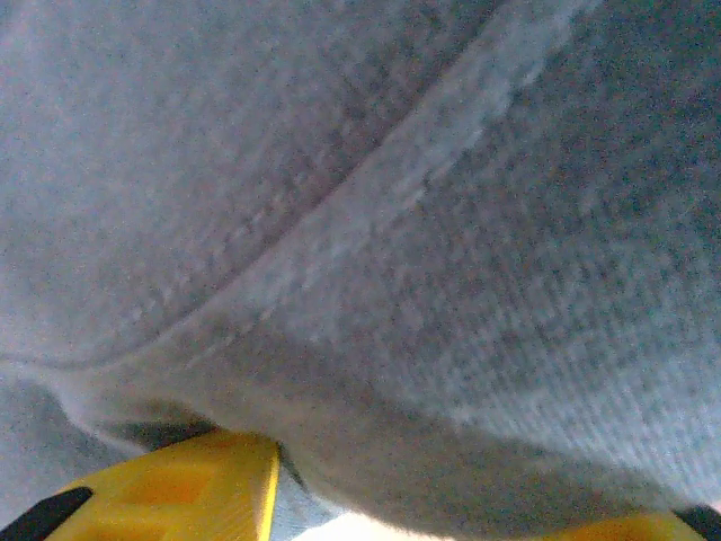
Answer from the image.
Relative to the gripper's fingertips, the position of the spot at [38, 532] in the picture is lower.
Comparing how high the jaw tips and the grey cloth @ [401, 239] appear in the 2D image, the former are lower.
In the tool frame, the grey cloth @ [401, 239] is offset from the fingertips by 0.004 m to the right, 0.053 m up and 0.021 m back.
